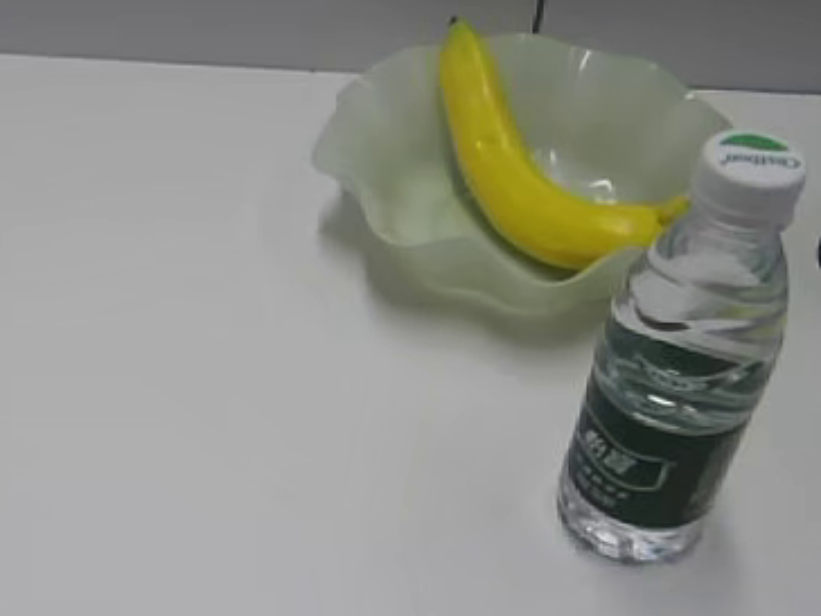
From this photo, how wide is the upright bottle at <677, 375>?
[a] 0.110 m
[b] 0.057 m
[b]

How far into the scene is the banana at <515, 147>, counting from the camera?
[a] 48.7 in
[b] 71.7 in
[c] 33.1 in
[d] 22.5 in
[d]

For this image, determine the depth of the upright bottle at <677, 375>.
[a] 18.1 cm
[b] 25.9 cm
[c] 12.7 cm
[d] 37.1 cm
[d]

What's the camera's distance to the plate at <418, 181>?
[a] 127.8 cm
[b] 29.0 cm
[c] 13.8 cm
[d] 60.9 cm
[d]

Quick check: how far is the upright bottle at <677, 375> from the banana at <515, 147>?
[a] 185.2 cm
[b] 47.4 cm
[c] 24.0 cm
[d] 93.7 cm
[c]

